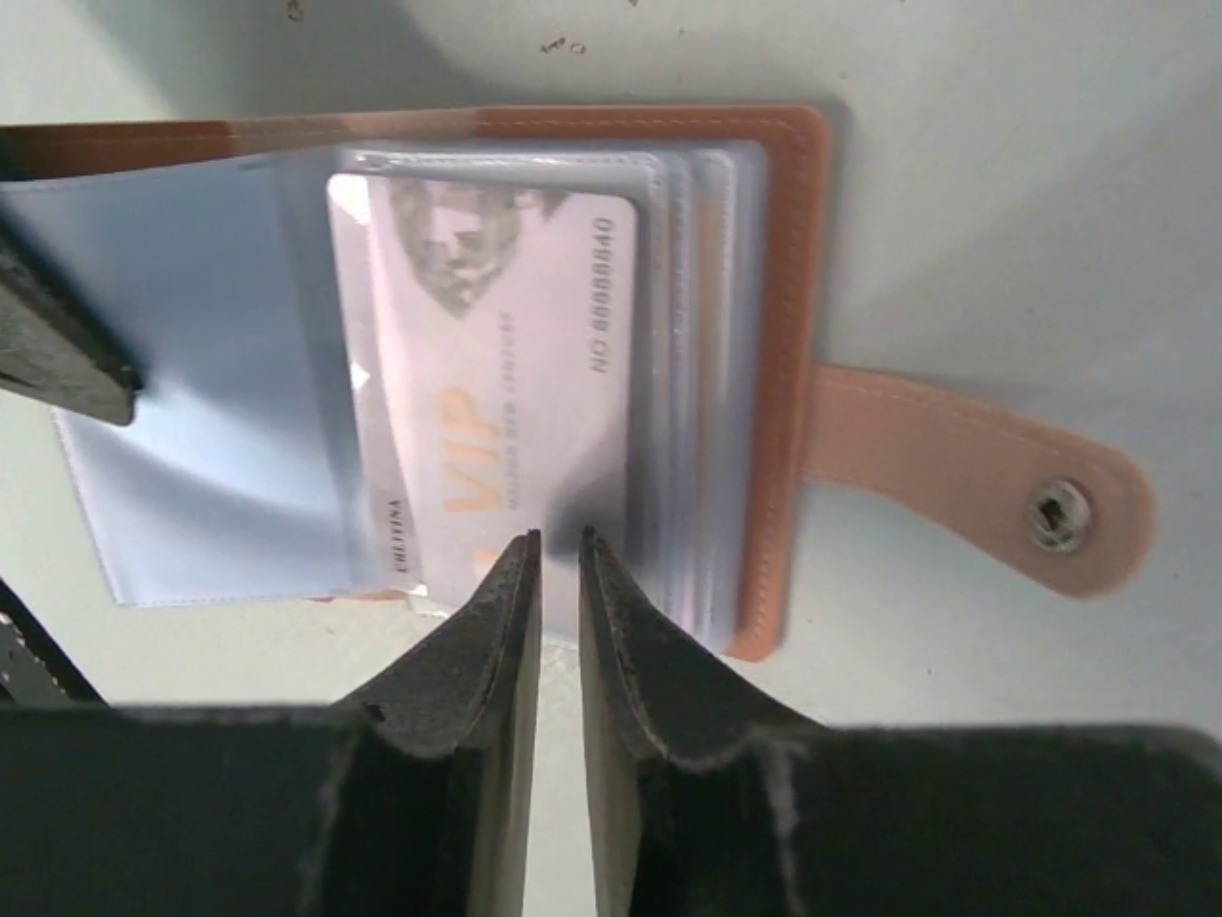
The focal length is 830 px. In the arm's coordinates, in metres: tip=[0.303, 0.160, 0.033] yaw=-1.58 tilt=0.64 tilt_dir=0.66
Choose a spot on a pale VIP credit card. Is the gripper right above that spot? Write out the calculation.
Pale VIP credit card: at (485, 268)
Going straight down, the gripper lands at: (610, 499)
Gap right in the image ≈ -0.008 m
Gap up in the image ≈ 0.051 m
Image right, in the arm's axes = (cos(yaw), sin(yaw)) = (cos(-1.58), sin(-1.58)) = (-0.009, -1.000)
Image up, in the arm's axes = (-sin(yaw), cos(yaw)) = (1.000, -0.009)
Move = gap right × image right + gap up × image up = -0.008 × (-0.009, -1.000) + 0.051 × (1.000, -0.009) = (0.051, 0.008) m
Target = tip + move = (0.303, 0.160) + (0.051, 0.008) = (0.354, 0.168) m
Distance to move = √(0.051² + 0.008²) = 0.052 m
Lined up (within 0.02 m)? 0.052 ≥ 0.02, so no
